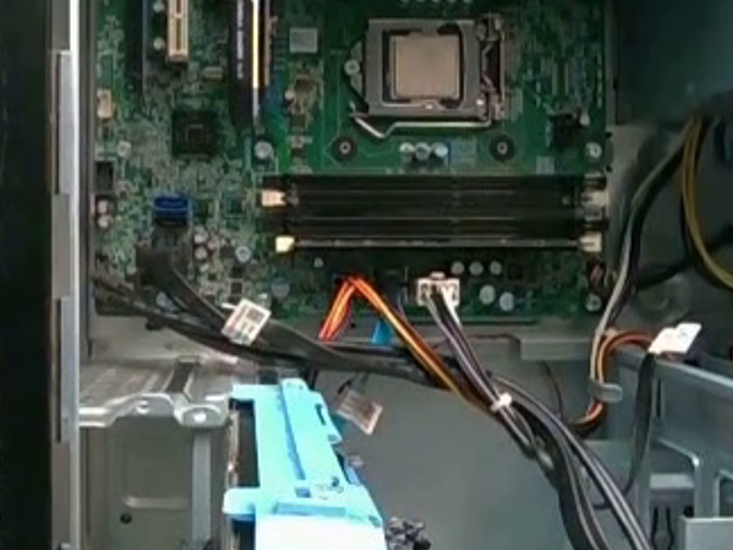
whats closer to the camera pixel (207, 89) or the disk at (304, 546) The disk at (304, 546)
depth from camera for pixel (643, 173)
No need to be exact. ~0.46m
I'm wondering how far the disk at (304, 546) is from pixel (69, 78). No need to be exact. ~0.19m
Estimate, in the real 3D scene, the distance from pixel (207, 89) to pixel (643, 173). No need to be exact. ~0.22m
